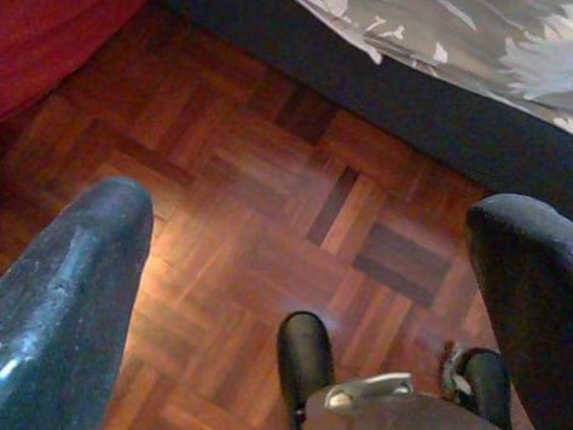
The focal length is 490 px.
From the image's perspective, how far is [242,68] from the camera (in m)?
0.72

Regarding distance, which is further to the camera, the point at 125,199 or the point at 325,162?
the point at 325,162

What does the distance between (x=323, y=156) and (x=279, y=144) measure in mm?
66

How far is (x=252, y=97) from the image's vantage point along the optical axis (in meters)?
0.71

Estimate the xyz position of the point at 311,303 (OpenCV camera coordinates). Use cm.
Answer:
(3.3, 12.1, 67.3)

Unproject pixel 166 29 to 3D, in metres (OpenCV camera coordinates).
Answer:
(-0.185, -0.284, 0.717)

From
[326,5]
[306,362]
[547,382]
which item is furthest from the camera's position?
[306,362]

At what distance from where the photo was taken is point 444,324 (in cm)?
68.4

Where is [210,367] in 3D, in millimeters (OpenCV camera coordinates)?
(-100, 201, 648)

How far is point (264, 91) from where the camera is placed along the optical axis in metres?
0.72

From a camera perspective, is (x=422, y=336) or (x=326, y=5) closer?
(x=326, y=5)

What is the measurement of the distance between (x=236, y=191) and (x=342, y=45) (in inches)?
10.32

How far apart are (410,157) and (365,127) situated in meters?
0.08

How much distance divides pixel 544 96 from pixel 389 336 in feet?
1.21

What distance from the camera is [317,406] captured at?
351 mm

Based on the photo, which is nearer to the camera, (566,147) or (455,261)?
(566,147)

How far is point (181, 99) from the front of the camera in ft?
2.31

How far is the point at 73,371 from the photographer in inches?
2.52

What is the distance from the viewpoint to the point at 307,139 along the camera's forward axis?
0.71 m

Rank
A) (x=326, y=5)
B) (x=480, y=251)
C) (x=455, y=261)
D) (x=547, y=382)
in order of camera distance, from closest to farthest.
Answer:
1. (x=547, y=382)
2. (x=480, y=251)
3. (x=326, y=5)
4. (x=455, y=261)

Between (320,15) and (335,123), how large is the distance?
9.63 inches

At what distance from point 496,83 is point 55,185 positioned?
0.57m

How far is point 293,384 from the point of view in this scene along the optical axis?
2.020 ft
